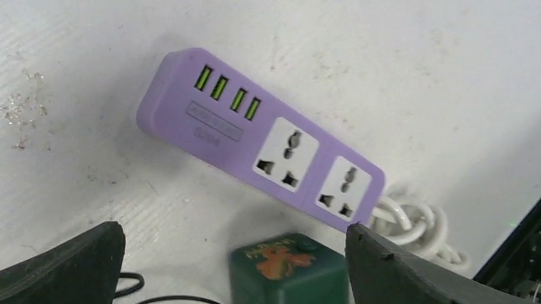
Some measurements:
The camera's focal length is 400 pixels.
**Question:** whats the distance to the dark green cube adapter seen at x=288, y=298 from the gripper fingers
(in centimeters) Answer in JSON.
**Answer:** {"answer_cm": 8.3}

